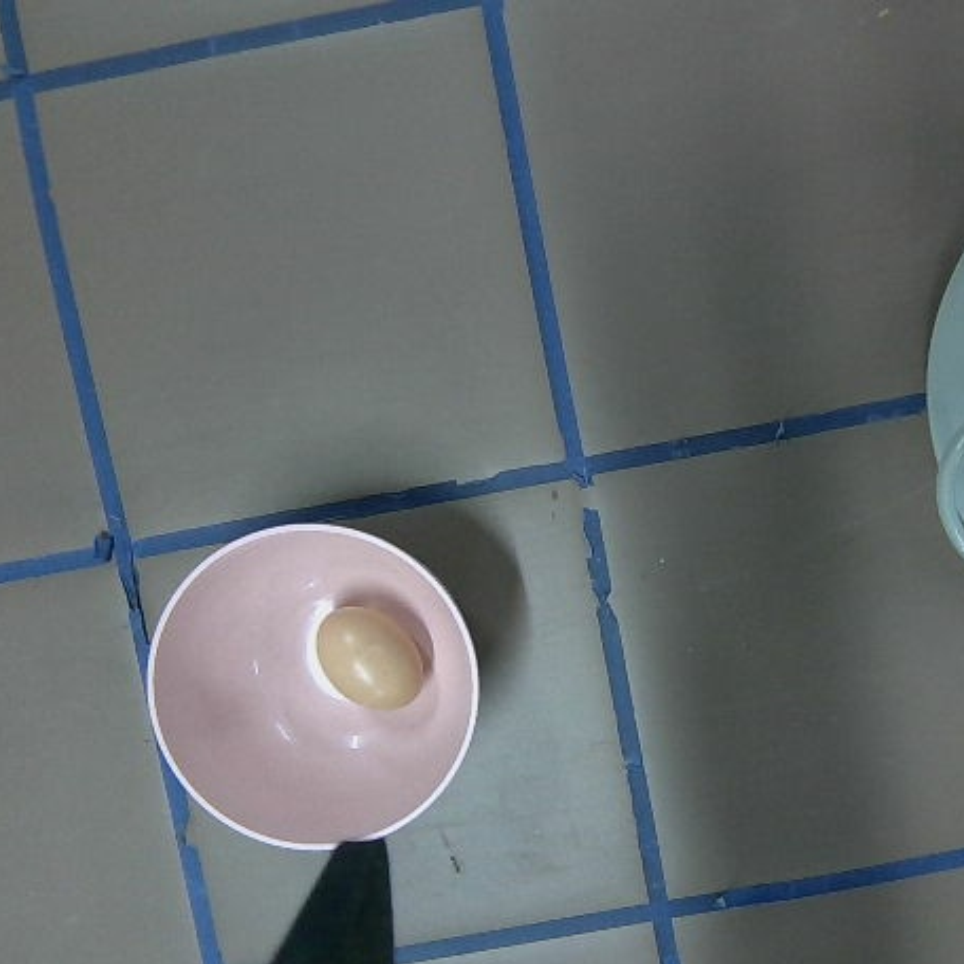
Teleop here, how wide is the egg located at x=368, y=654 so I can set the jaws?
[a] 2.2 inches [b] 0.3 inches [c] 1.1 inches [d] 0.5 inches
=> a
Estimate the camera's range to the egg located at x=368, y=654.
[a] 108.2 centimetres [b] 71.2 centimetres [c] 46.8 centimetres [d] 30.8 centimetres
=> c
